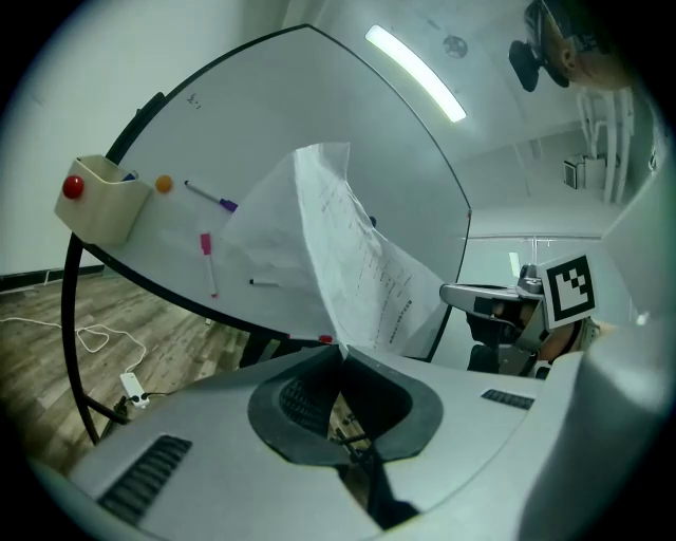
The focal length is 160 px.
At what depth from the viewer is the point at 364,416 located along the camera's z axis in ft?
0.25

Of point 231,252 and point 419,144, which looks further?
point 419,144

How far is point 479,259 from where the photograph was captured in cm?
174.2

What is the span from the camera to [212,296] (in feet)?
0.86

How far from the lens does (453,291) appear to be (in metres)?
0.18

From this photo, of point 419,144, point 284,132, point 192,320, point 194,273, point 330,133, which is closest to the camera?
point 194,273

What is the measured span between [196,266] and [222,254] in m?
0.06

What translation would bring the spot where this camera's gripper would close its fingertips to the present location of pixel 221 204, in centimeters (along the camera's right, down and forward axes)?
(-22.7, -17.6, 13.8)

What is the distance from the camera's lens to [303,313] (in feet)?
1.18

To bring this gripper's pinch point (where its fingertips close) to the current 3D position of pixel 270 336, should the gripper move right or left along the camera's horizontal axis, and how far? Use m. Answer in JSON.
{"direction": "left", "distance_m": 0.160}

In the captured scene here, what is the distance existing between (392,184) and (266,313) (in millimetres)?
494

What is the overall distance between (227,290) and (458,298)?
1.268 feet

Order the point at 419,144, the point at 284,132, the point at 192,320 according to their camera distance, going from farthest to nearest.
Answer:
the point at 192,320
the point at 419,144
the point at 284,132

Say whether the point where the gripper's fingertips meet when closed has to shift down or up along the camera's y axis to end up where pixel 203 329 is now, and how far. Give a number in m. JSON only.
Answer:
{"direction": "down", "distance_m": 0.573}

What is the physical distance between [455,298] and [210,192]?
17.20 inches

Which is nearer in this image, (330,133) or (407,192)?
(330,133)

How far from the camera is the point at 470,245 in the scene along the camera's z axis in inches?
74.40

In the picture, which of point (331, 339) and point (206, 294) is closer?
point (206, 294)

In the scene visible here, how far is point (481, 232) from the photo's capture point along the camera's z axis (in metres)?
1.78

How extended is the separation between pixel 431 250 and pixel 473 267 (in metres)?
1.88

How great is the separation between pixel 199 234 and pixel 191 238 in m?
0.02

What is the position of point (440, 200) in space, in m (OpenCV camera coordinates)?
(0.456, -0.309, 0.605)

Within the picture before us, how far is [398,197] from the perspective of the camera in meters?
0.46

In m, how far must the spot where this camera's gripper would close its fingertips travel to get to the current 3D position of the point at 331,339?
0.32

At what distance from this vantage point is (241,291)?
0.29 meters

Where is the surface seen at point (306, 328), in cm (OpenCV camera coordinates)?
(-7.6, 14.2, 36.8)

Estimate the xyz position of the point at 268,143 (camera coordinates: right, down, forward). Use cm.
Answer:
(-14.6, -26.5, 26.7)
